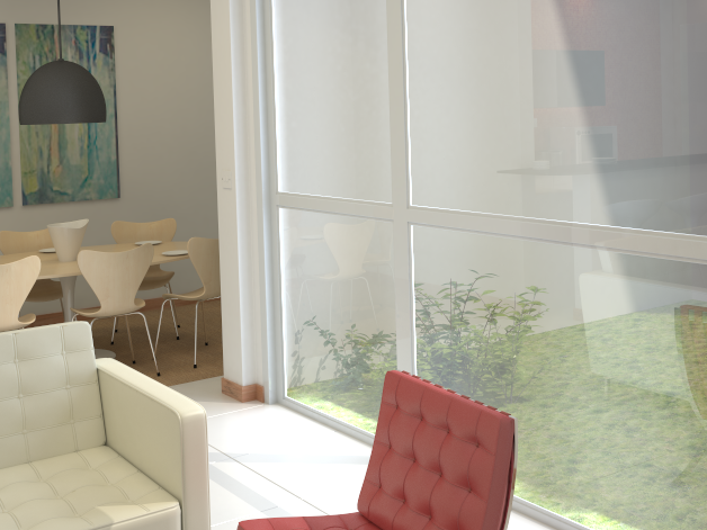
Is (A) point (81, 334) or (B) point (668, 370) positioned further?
(A) point (81, 334)

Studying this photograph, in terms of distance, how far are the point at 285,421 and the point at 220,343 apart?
2.08 m

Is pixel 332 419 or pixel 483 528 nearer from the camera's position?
pixel 483 528

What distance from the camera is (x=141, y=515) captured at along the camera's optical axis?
346 centimetres

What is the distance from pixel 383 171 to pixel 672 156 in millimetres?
1802

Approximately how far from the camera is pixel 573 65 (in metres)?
3.81

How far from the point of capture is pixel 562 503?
4195 mm

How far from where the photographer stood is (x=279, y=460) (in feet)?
17.0

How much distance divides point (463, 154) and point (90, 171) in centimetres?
506

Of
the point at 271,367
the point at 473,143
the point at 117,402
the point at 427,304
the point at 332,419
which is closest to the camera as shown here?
the point at 117,402

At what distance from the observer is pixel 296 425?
5.71 metres

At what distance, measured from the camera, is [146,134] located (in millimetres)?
8933

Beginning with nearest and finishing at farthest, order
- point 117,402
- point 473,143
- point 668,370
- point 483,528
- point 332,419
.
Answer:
1. point 483,528
2. point 668,370
3. point 117,402
4. point 473,143
5. point 332,419

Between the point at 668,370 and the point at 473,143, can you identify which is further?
the point at 473,143

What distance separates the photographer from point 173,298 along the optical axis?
7337mm

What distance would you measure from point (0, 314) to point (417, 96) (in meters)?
3.16

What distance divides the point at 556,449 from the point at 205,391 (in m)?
2.90

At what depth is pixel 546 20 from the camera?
154 inches

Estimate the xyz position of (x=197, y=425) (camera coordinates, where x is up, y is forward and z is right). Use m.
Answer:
(-0.54, 3.54, -0.53)

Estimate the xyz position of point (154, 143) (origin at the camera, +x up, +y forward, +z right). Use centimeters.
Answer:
(109, 899, -178)

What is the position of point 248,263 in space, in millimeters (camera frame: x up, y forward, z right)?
(12, 6115, -634)

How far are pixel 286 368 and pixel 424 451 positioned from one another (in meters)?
2.76

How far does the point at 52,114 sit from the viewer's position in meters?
6.89
